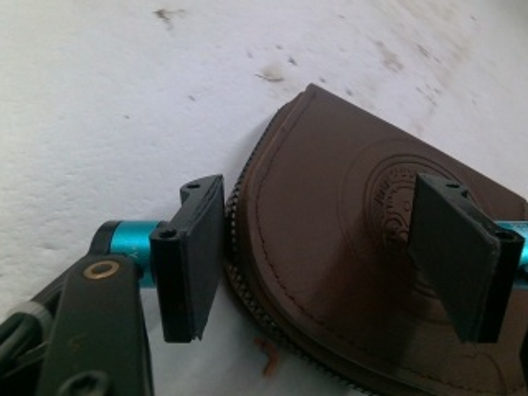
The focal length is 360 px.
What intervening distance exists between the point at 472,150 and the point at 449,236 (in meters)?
0.12

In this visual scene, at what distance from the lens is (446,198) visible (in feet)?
0.27

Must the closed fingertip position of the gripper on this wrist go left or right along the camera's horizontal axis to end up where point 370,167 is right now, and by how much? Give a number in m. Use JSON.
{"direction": "right", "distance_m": 0.020}

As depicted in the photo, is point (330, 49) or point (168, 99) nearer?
point (168, 99)

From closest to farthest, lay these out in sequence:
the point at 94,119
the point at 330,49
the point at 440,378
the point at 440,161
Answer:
the point at 440,378, the point at 94,119, the point at 440,161, the point at 330,49

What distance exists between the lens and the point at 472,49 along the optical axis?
225 mm

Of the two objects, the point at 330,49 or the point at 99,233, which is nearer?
the point at 99,233

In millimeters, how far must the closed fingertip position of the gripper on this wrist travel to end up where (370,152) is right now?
35

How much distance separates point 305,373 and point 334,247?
34 mm

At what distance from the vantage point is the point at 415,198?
0.10m

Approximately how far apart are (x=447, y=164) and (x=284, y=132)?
2.98 inches

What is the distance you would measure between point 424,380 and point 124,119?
4.75 inches

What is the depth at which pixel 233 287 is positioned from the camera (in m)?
0.10

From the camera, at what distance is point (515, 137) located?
195 mm

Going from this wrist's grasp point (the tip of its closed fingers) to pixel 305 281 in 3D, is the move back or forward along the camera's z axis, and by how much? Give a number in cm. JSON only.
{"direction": "back", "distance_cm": 1.7}

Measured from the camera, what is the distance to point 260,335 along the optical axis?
95 mm

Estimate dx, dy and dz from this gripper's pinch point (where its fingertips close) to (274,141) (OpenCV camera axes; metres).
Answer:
(-0.014, -0.024, 0.002)

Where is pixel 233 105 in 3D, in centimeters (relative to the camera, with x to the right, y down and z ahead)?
(-1.2, -3.6, 14.0)

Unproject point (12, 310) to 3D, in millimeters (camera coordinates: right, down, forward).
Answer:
(-49, 22, 72)

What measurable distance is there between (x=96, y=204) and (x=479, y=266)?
10.0cm

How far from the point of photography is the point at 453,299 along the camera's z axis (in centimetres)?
7.9

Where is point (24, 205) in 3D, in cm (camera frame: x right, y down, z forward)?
(-6.5, 0.2, 10.1)

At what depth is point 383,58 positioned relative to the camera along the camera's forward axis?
18.6cm

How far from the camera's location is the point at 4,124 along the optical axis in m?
0.11

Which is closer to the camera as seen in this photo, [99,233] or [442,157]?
[99,233]

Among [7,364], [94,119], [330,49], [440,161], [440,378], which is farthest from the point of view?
[330,49]
